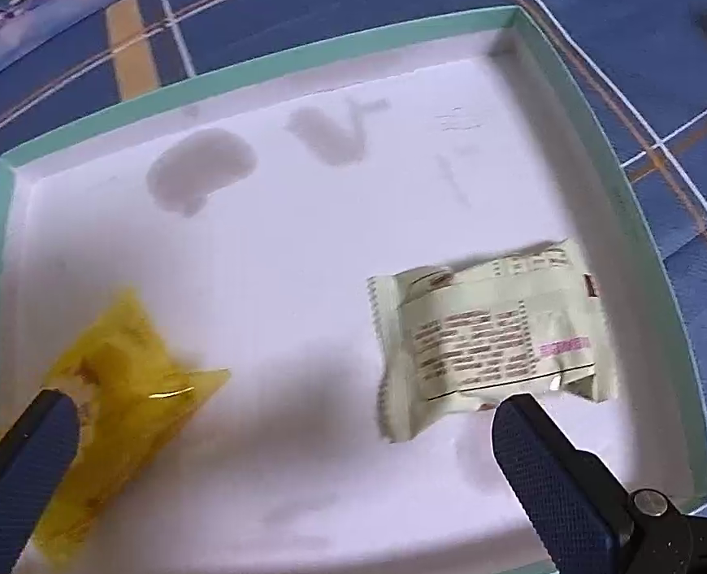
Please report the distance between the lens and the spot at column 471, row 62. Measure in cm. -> 23.3 cm
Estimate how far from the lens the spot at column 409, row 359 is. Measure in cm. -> 18.4 cm
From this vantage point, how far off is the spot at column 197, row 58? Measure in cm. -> 26.2 cm
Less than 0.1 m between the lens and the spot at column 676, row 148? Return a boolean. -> False
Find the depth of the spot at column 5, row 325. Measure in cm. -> 20.7 cm
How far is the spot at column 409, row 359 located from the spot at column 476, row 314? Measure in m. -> 0.030 m
